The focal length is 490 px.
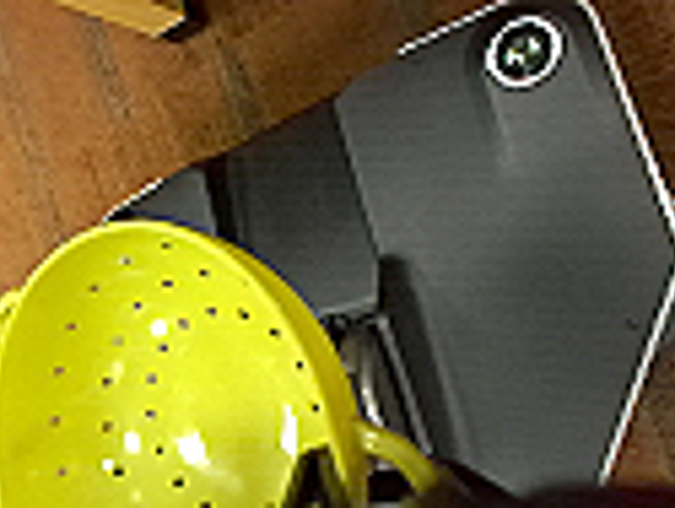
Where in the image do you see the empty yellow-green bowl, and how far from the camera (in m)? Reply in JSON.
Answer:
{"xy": [153, 370], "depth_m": 0.167}

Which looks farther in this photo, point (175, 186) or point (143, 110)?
point (143, 110)

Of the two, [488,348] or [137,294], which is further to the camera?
[488,348]

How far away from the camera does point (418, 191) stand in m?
0.448

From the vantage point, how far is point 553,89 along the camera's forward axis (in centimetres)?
39.8

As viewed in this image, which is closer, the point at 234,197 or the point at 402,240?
the point at 402,240

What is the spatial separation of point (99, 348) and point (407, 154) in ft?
1.140

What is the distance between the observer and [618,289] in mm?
384

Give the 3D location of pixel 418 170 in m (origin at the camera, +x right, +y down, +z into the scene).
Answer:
(0.073, -0.076, 0.448)

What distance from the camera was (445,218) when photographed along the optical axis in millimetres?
438

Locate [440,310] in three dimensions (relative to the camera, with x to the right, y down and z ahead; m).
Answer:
(0.089, 0.050, 0.437)

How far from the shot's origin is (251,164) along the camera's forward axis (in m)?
0.593

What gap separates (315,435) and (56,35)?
3.917ft

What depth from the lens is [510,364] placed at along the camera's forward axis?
416mm

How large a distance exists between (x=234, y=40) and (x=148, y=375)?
78.5cm

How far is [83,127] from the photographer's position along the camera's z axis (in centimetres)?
103.3

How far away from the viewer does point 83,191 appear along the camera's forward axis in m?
1.066

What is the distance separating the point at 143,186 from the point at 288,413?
92.6cm
